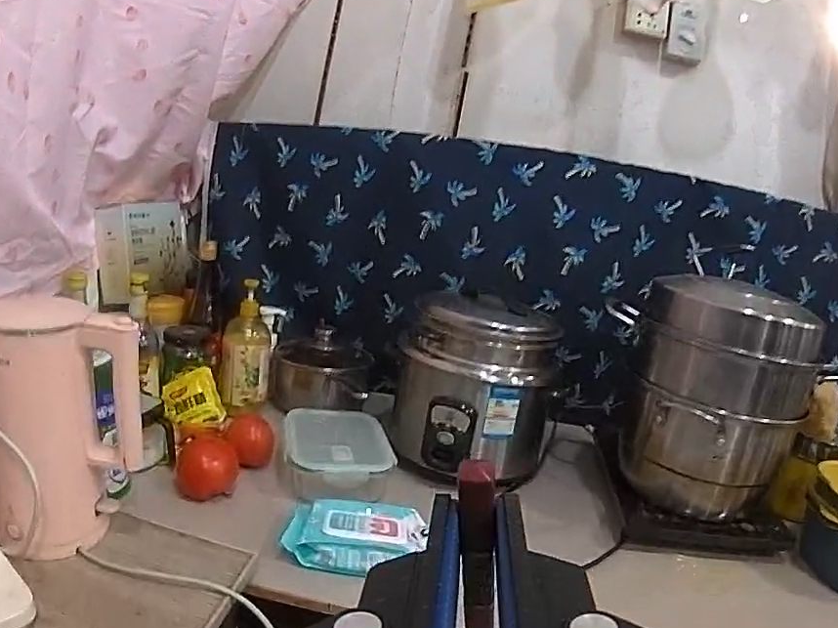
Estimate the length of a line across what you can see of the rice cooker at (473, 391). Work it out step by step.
Real size ≈ 23.0 cm
Opposite edges: (398, 381), (552, 402)
Apparent size = sqrt((552 - 398)^2 + (402 - 381)^2) = 155 px
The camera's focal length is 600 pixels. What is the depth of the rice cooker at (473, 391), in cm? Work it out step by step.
Distance = focal length * real size / apparent size = 600 * 23.0 / 155 = 89.0 cm
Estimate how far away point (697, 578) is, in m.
0.733
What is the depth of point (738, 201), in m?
1.033
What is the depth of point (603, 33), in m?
1.077
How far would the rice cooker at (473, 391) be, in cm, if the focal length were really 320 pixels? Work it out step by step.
Distance = focal length * real size / apparent size = 320 * 23.0 / 155 = 47.5 cm
